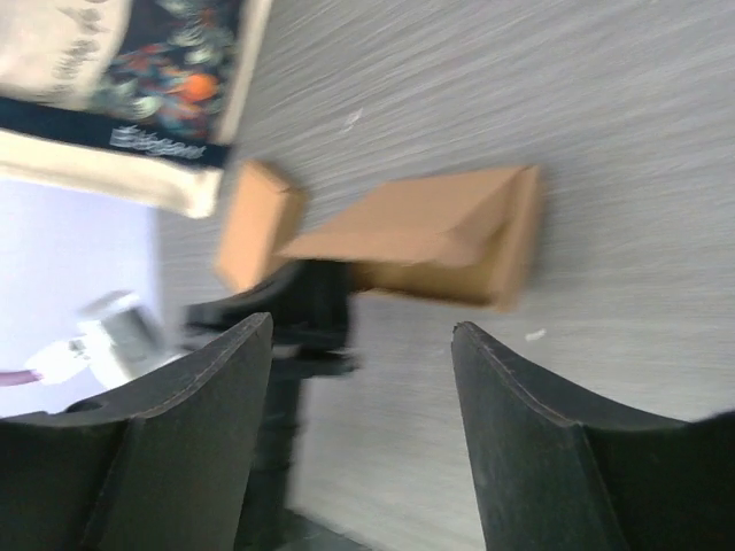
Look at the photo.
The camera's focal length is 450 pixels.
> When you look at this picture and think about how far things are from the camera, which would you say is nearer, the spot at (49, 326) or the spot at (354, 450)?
The spot at (354, 450) is closer to the camera.
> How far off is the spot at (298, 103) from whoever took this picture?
The camera is 44.5 cm from the spot at (298, 103).
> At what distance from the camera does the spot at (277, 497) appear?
Somewhere near 26.0 cm.
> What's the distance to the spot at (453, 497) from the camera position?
The spot at (453, 497) sits about 33.3 cm away.
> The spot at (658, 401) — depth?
24.4 cm.
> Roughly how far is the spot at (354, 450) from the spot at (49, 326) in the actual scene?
About 49.8 cm apart.
